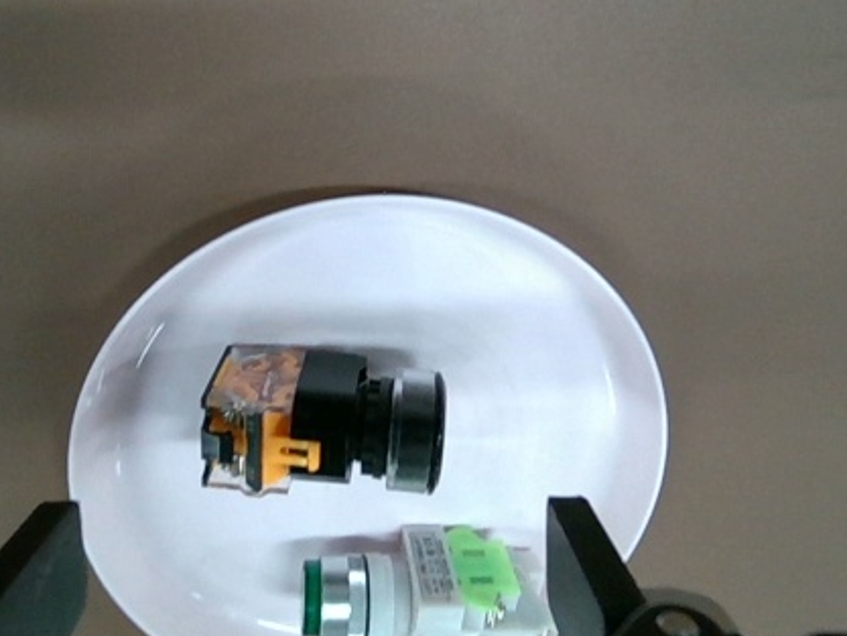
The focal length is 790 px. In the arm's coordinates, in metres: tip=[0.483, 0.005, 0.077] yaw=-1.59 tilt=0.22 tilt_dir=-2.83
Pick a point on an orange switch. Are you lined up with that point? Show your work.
Orange switch: pixel (321, 421)
Where the gripper would land: (309, 383)
Gap right in the picture: about 0.003 m
Gap up in the picture: about -0.008 m
Picture right, in the arm's axes = (cos(yaw), sin(yaw)) = (cos(-1.59), sin(-1.59)) = (-0.019, -1.000)
Picture up, in the arm's axes = (-sin(yaw), cos(yaw)) = (1.000, -0.019)
Move = gap right * picture right + gap up * picture up = 0.003 * (-0.019, -1.000) + (-0.008) * (1.000, -0.019) = (-0.008, -0.003) m
New position = tip + move = (0.483, 0.005) + (-0.008, -0.003) = (0.475, 0.002) m
Length of the move = sqrt((-0.008)^2 + (-0.003)^2) = 0.009 m
Lined up (within 0.02 m)? 0.009 < 0.02, so yes
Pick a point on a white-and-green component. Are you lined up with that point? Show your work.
White-and-green component: pixel (433, 600)
Where the gripper would land: (309, 383)
Gap right in the picture: about 0.036 m
Gap up in the picture: about -0.079 m
Picture right, in the arm's axes = (cos(yaw), sin(yaw)) = (cos(-1.59), sin(-1.59)) = (-0.019, -1.000)
Picture up, in the arm's axes = (-sin(yaw), cos(yaw)) = (1.000, -0.019)
Move = gap right * picture right + gap up * picture up = 0.036 * (-0.019, -1.000) + (-0.079) * (1.000, -0.019) = (-0.080, -0.034) m
New position = tip + move = (0.483, 0.005) + (-0.080, -0.034) = (0.403, -0.029) m
Length of the move = sqrt((-0.080)^2 + (-0.034)^2) = 0.087 m
Lined up (within 0.02 m)? 0.087 >= 0.02, so no
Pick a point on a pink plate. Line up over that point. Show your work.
Pink plate: pixel (525, 344)
Where the gripper would land: (309, 383)
Gap right in the picture: about 0.068 m
Gap up in the picture: about -0.007 m, ignoring height (the point only appears above the landing spot because of the viewpoint)
Picture right, in the arm's axes = (cos(yaw), sin(yaw)) = (cos(-1.59), sin(-1.59)) = (-0.019, -1.000)
Picture up, in the arm's axes = (-sin(yaw), cos(yaw)) = (1.000, -0.019)
Move = gap right * picture right + gap up * picture up = 0.068 * (-0.019, -1.000) + (-0.007) * (1.000, -0.019) = (-0.008, -0.068) m
New position = tip + move = (0.483, 0.005) + (-0.008, -0.068) = (0.475, -0.063) m
Length of the move = sqrt((-0.008)^2 + (-0.068)^2) = 0.068 m
Already lined up (within 0.02 m)? 0.068 >= 0.02, so no
